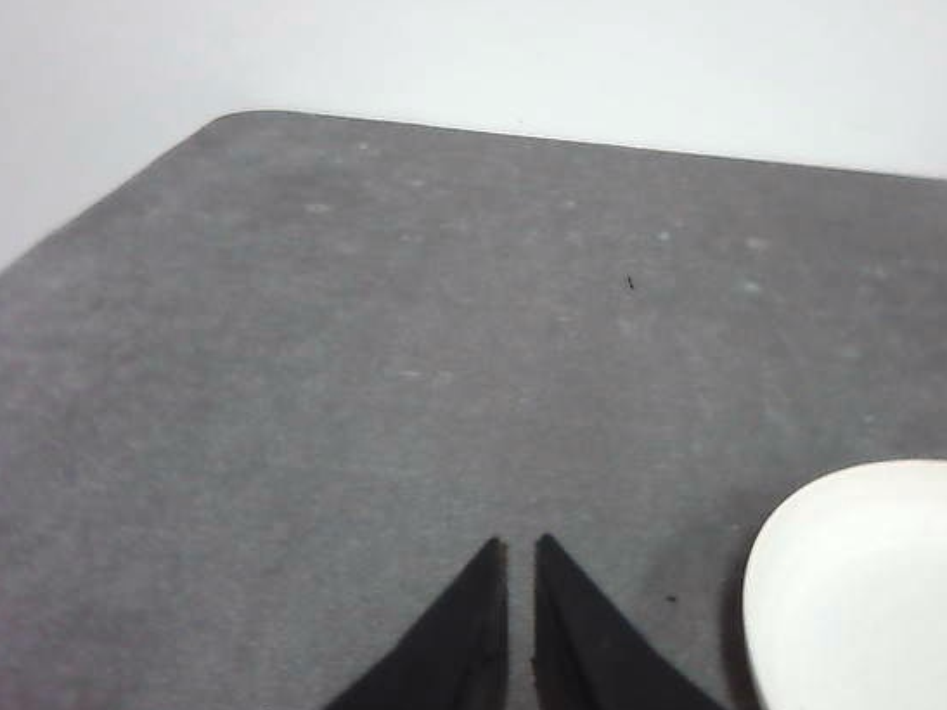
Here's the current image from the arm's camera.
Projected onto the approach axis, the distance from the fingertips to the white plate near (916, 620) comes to 12.4 centimeters.
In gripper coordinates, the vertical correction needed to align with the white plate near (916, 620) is 10.8 centimeters down.
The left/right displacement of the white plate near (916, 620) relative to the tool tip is 13.7 centimeters right.
